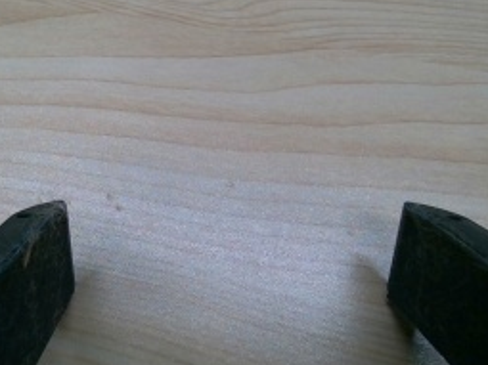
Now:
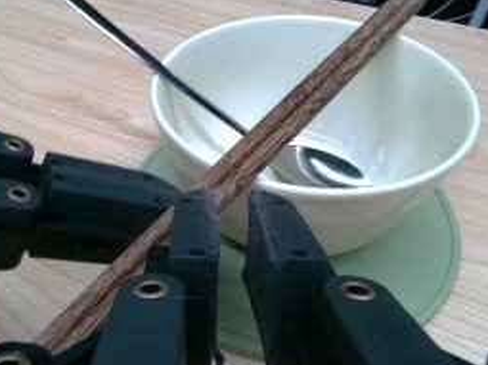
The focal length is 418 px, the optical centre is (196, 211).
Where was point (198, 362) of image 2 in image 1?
on the gripper
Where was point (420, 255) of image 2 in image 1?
out of view
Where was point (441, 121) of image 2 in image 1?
out of view
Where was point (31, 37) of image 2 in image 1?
out of view
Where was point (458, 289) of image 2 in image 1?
out of view
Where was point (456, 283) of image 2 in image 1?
out of view
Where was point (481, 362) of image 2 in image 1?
out of view
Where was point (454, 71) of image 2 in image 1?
out of view
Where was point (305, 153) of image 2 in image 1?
out of view
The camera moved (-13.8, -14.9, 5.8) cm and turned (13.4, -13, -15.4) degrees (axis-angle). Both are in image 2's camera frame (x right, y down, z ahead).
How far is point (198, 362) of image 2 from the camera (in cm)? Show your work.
Same point in image 1: it moves with the camera, so can't triangulate
Estimated depth ≈ 7.5 cm
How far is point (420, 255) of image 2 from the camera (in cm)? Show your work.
Same point in image 1: out of view, so can't triangulate
Estimated depth ≈ 18.5 cm
